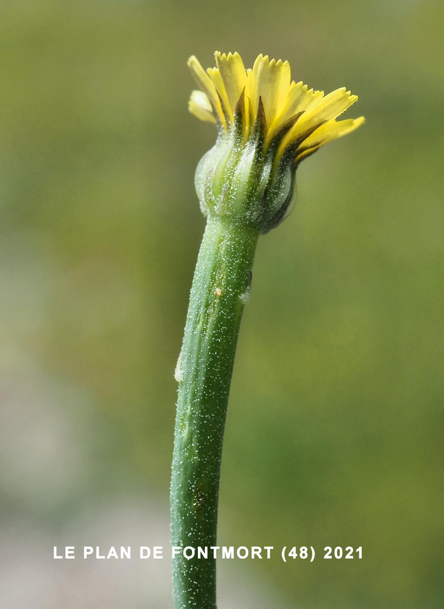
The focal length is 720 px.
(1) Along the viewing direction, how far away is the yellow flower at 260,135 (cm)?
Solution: Approximately 4.3 cm.
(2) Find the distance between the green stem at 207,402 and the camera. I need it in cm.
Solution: Approximately 4.2 cm.
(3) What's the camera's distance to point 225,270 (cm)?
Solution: Approximately 4.2 cm.
